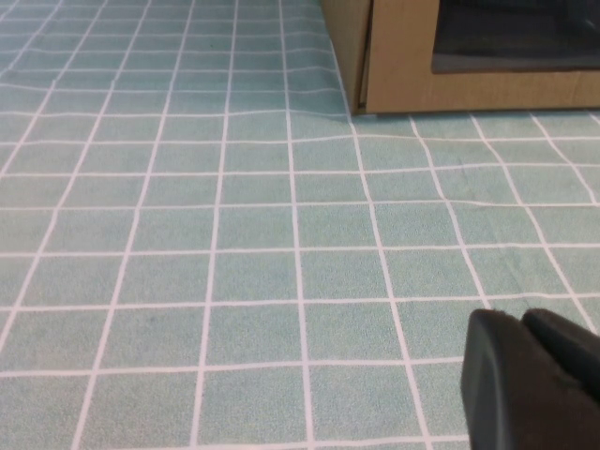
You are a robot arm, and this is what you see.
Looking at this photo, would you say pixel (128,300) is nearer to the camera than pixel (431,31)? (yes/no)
Yes
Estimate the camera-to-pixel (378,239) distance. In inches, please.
About 12.9 inches
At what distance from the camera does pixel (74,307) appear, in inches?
About 11.2 inches
